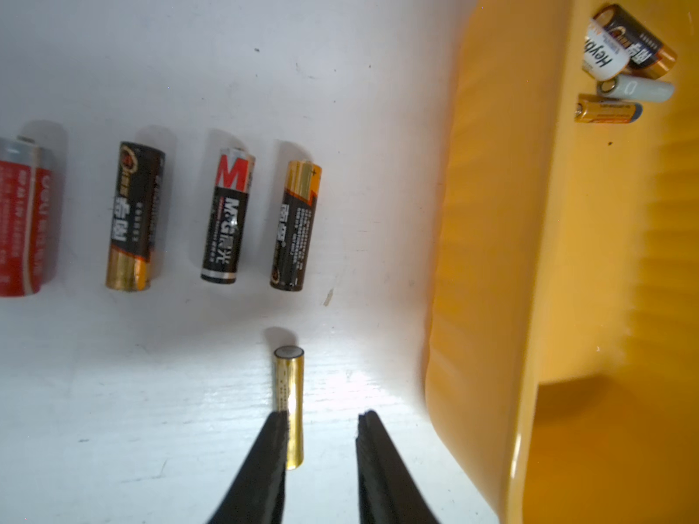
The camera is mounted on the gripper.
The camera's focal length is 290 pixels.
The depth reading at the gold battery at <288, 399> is 122 mm.
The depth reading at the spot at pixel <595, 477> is 172 mm.
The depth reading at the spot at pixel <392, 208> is 140 mm.
